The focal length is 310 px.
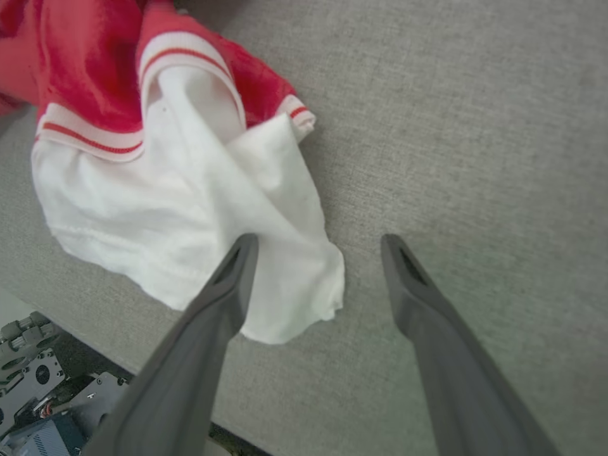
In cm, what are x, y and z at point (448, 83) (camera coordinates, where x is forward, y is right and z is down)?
(12.4, 6.0, -6.0)

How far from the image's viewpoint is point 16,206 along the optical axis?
0.19 meters

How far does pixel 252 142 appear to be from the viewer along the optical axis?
0.10 metres

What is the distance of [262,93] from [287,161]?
43 millimetres

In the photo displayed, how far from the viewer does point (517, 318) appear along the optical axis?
0.12 m

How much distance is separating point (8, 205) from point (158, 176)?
0.15m

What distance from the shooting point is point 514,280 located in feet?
0.38

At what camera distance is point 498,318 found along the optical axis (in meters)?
0.12

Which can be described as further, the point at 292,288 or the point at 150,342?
the point at 150,342

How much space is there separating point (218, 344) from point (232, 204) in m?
0.04

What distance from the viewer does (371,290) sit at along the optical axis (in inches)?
5.07

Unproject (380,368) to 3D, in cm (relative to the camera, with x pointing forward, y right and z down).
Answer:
(12.8, 3.2, 5.8)

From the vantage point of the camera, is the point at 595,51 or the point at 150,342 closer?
the point at 595,51

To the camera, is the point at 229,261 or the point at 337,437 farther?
the point at 337,437

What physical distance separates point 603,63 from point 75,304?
10.85 inches

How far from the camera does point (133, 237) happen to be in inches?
4.67

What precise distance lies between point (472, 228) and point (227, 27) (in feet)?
0.48

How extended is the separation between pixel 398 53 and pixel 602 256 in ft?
0.37

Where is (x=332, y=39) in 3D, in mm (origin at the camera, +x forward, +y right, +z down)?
(137, 13, -85)

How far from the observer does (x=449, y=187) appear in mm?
122

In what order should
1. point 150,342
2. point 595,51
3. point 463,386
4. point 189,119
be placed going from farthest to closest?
point 150,342, point 595,51, point 189,119, point 463,386

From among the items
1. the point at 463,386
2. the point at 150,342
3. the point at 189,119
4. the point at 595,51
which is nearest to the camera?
the point at 463,386

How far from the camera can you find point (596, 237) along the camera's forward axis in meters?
0.11
